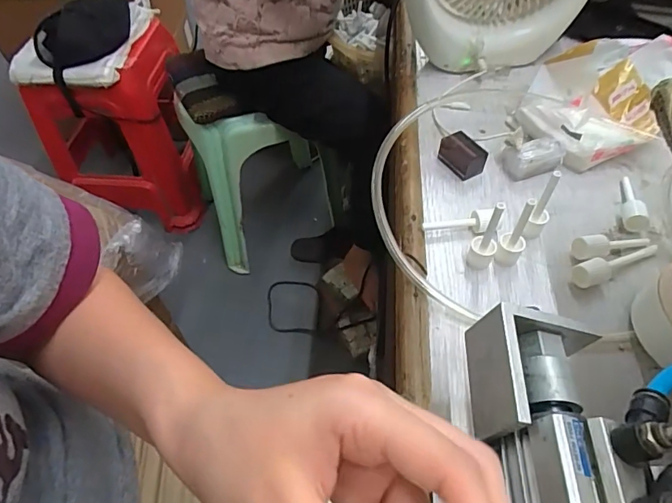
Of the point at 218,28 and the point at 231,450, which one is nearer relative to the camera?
the point at 231,450

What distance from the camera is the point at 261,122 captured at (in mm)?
925

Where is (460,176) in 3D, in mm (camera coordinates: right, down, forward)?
(115, -69, 430)

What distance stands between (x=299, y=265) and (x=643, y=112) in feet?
3.003

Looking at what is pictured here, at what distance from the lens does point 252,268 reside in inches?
50.24

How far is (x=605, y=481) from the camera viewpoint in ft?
0.601

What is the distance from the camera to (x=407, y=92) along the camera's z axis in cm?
49.6

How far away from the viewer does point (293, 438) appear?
15.6 centimetres

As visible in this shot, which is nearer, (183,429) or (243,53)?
(183,429)

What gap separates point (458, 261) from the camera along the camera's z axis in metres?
0.364

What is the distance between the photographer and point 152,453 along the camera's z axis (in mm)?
385

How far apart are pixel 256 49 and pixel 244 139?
18.5 centimetres

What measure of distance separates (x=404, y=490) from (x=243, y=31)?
2.650 feet

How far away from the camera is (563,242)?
380 millimetres

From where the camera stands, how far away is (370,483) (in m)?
0.174

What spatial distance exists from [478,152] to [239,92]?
61.0 centimetres

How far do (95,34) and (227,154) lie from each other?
1.347ft

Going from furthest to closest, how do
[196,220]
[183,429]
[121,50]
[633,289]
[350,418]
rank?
[196,220] > [121,50] > [633,289] > [183,429] > [350,418]

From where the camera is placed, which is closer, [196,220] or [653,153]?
[653,153]

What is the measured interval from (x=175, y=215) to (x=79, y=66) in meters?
0.442

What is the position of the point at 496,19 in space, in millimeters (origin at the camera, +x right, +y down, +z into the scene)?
(172, -249, 501)

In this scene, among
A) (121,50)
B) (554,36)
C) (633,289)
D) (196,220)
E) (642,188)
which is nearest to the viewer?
(633,289)

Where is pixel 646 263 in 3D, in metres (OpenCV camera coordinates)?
(0.244, 0.009, 0.367)
